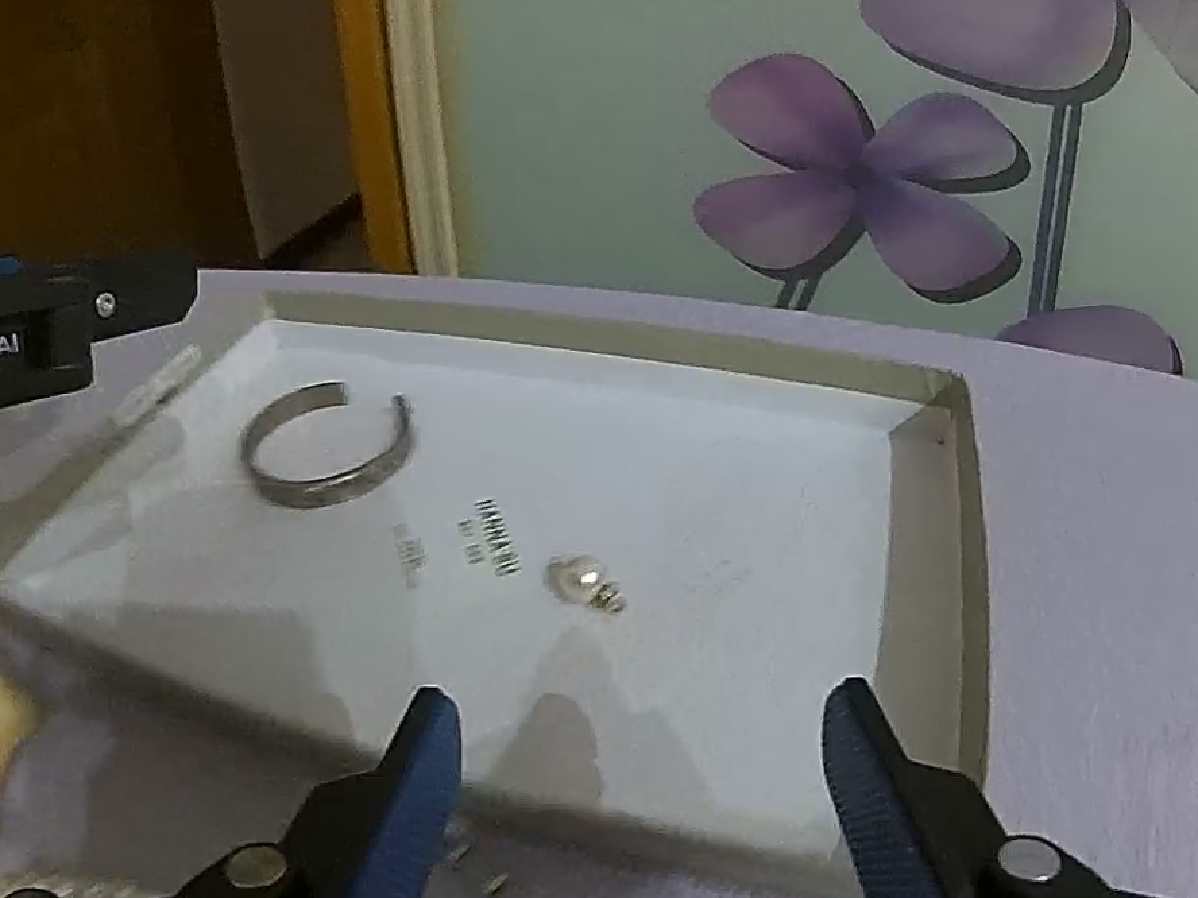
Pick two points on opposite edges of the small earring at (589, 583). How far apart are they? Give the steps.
True size ≈ 2.5 cm
Edge pixels: (551, 565), (626, 602)
Size in pixels = √((626 − 551)² + (602 − 565)²) = 84 px
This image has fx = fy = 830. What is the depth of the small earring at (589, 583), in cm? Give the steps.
Distance = focal length × true size / size in pixels = 830 × 2.5 / 84 = 24.7 cm
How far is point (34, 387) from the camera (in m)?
0.11
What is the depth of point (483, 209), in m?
0.73
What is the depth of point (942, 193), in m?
0.62
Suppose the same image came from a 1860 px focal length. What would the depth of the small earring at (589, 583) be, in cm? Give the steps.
Distance = focal length × true size / size in pixels = 1860 × 2.5 / 84 = 55.4 cm
